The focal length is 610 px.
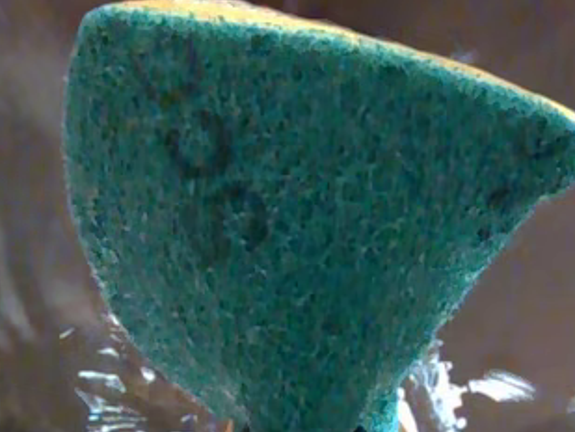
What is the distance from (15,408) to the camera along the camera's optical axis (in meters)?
0.152

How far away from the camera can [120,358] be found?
0.150m

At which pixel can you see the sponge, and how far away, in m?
(298, 243), 0.070 m

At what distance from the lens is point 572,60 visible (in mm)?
133

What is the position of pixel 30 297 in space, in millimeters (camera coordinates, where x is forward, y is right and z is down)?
(144, -61, 19)

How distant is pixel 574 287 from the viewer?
0.488ft

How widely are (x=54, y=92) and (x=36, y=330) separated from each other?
57 mm

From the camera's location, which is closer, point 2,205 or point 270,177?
point 270,177

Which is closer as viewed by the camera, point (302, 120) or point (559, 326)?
point (302, 120)

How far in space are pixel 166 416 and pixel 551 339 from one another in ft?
0.334

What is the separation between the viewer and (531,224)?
0.471 ft

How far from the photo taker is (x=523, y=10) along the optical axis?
129 mm

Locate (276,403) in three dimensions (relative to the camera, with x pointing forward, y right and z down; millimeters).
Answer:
(75, -1, 24)

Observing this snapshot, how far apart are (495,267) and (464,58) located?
50 mm

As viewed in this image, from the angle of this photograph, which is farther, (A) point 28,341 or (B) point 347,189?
(A) point 28,341

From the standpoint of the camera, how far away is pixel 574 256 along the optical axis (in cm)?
14.7

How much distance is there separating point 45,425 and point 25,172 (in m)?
0.067

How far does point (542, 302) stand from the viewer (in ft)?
0.491
